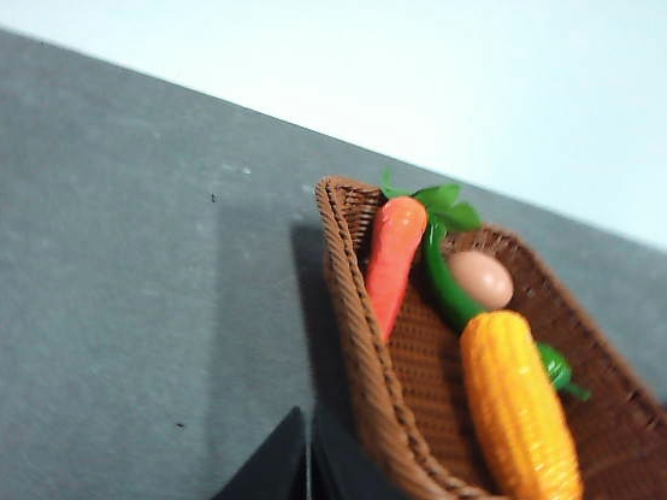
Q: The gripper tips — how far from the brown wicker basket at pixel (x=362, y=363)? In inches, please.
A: 5.2 in
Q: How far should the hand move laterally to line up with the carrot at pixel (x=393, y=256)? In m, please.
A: 0.058 m right
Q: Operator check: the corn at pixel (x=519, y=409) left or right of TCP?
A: right
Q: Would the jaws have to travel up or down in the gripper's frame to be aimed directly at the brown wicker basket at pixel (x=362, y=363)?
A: down
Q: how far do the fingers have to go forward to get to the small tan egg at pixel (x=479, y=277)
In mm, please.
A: 299 mm
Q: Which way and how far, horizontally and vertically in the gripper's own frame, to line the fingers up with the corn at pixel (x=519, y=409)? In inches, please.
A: 4.3 in right / 3.4 in down
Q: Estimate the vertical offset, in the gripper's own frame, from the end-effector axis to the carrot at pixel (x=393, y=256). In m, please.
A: 0.041 m down
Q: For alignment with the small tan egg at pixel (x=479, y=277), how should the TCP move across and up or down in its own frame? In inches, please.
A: 5.2 in right / 2.8 in down
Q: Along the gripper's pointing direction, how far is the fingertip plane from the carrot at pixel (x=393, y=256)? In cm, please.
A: 26.3 cm
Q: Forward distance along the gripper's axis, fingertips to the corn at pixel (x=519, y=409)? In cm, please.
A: 14.0 cm
